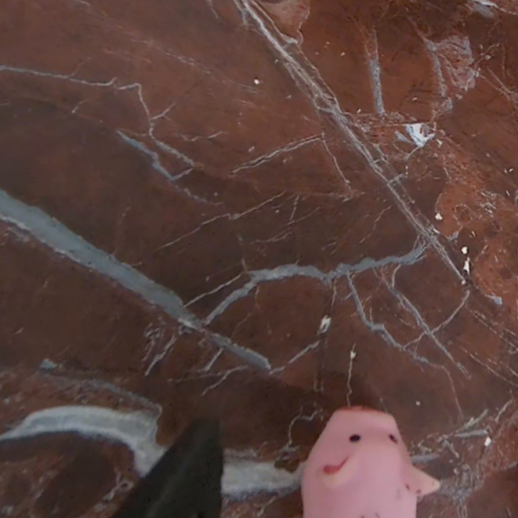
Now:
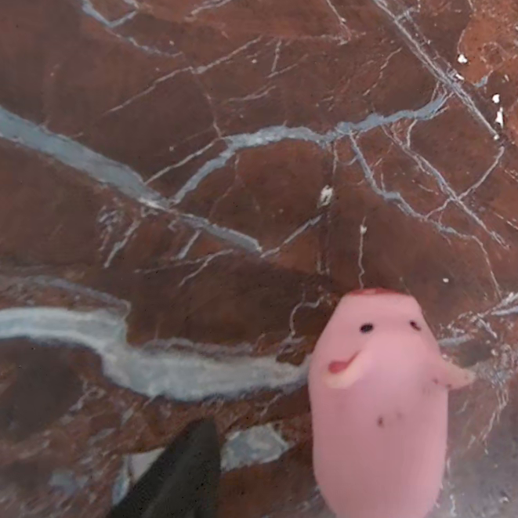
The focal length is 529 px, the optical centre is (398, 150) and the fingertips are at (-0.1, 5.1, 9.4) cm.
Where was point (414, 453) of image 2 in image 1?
out of view
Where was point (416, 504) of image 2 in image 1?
out of view
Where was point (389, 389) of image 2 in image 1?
[370, 491]
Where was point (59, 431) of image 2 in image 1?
[93, 517]
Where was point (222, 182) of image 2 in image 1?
[244, 308]
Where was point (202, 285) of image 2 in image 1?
[220, 395]
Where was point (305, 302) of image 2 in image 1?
[302, 415]
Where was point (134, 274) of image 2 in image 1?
[167, 382]
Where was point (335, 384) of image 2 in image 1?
[328, 483]
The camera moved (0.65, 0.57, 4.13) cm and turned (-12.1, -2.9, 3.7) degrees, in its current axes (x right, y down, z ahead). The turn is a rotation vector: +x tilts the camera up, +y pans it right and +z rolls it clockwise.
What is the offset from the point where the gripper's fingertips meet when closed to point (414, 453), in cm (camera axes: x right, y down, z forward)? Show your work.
Match in image 1: out of view, so can't triangulate
Depth: about 11.1 cm
Right of the camera: about 0.3 cm
Down from the camera: about 5.9 cm
From the fingertips = (right, down, depth) - fingertips = (0.3, 5.9, 11.1) - (-0.1, 5.1, 9.4) = (0.4, 0.8, 1.7) cm
Between the fingers? maybe
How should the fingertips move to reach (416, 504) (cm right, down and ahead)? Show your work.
Match in image 1: out of view, so can't triangulate
Depth: about 11.1 cm
Right of the camera: about 0.4 cm
Down from the camera: about 6.9 cm
From the fingertips = (right, down, depth) - fingertips = (0.4, 6.9, 11.1) - (-0.1, 5.1, 9.4) = (0.5, 1.8, 1.7) cm
Between the fingers? no
